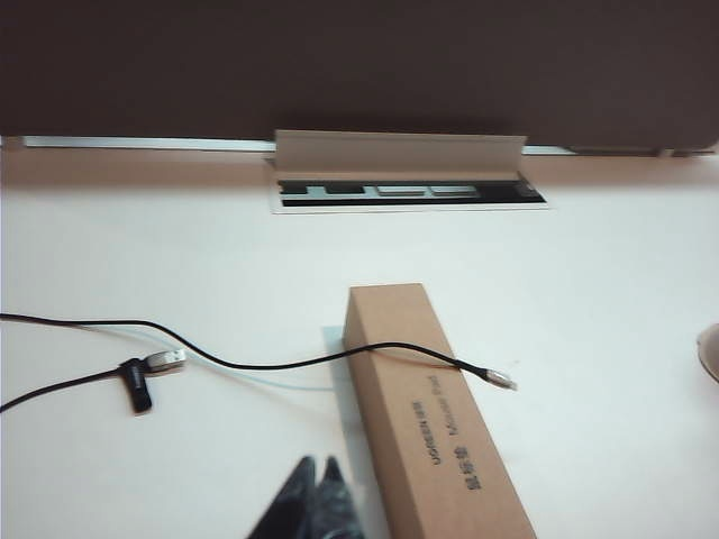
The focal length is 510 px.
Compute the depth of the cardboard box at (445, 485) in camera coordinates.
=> 0.306 meters
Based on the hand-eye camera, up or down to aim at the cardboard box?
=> Down
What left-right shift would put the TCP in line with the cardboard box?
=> Right: 0.053 meters
